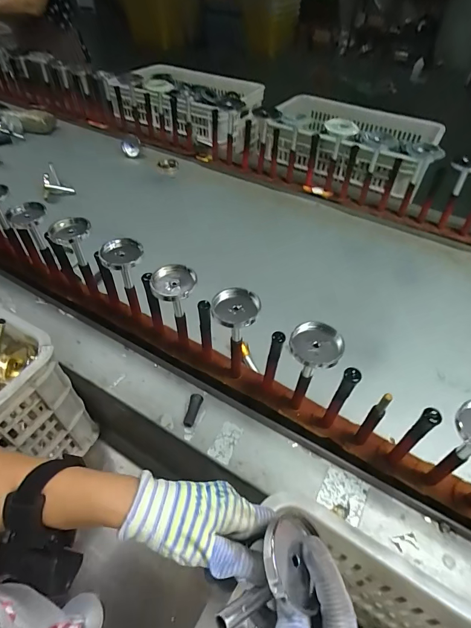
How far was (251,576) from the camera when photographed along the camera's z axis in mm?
280

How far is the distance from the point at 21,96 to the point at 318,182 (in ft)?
5.106

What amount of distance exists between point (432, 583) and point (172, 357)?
0.451m

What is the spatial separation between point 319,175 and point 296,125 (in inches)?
7.64

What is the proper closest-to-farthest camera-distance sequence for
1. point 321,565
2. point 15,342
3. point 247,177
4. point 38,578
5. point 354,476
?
point 321,565 < point 38,578 < point 354,476 < point 15,342 < point 247,177

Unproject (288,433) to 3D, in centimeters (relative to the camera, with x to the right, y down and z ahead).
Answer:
(8.1, 18.1, 54.6)

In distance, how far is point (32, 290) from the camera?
2.425 ft

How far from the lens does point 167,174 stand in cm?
121.5

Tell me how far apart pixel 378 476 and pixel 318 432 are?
0.098 m

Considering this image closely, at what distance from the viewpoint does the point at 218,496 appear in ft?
0.981

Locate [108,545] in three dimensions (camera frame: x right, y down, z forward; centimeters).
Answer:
(-21.1, 38.6, 59.9)

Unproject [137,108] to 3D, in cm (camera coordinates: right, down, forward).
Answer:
(-42.6, -89.8, 157.0)

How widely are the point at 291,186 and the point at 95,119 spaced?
0.879m

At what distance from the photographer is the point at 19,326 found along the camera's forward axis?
21.04 inches

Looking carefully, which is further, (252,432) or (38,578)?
(252,432)

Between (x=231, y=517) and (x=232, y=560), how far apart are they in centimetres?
3.1

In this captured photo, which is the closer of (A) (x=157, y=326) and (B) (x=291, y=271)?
(A) (x=157, y=326)

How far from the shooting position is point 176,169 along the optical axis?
122.4cm

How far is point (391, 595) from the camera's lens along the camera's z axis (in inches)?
14.99

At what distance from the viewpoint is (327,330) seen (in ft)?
1.492

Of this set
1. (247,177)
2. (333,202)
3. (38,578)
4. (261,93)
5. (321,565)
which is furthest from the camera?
(261,93)

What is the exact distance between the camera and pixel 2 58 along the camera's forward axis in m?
1.882

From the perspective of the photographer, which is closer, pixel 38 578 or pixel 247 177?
pixel 38 578
